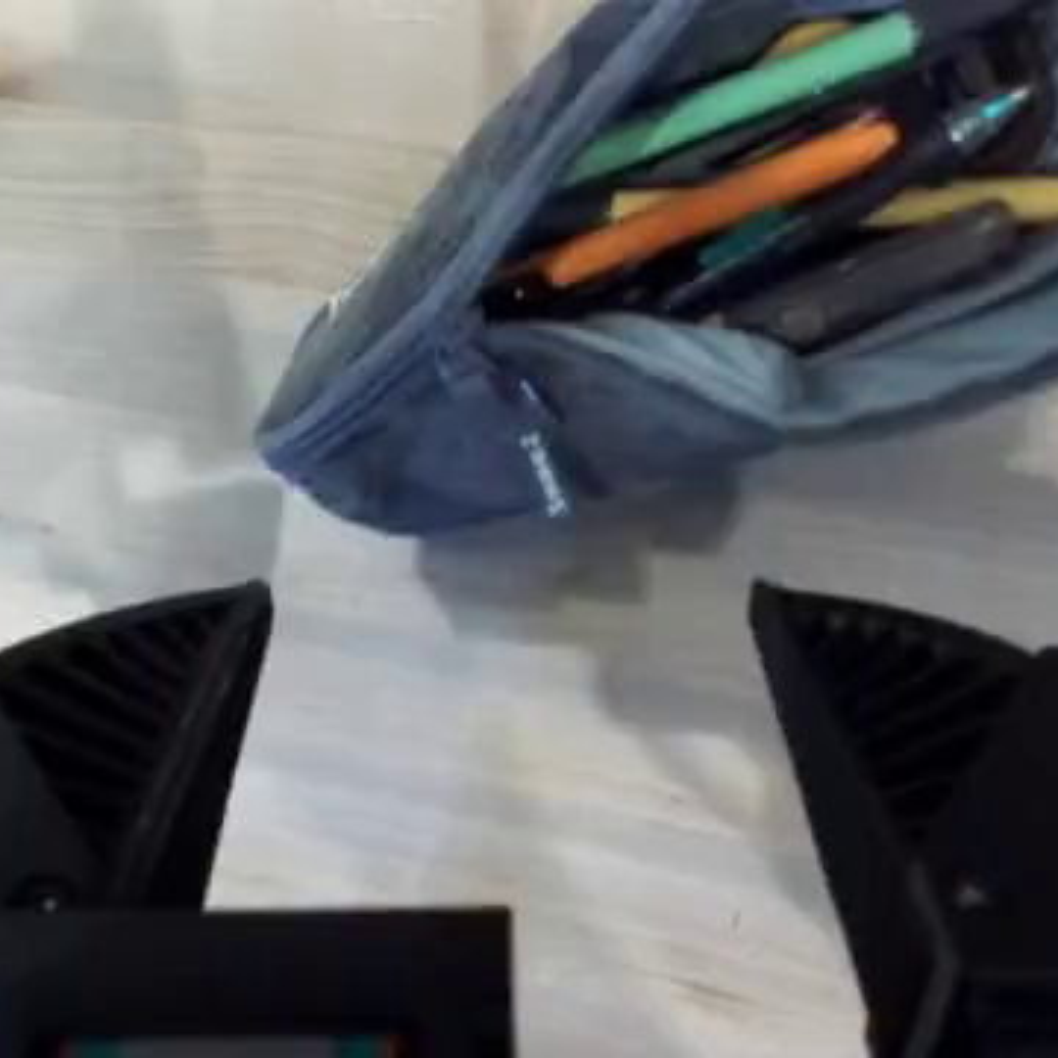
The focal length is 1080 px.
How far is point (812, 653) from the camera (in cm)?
15.8
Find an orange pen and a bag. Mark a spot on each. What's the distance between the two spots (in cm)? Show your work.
Orange pen: at (839, 157), depth ≈ 23.5 cm
Bag: at (454, 421), depth ≈ 25.3 cm
Offset across the image ≈ 10.2 cm
Depth offset = 25.3 - 23.5 = 1.8 cm
Distance = sqrt(offset across the image^2 + depth offset^2) = sqrt(10.2^2 + 1.8^2) = 10.4 cm
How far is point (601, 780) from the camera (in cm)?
33.8
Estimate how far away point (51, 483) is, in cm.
36.6
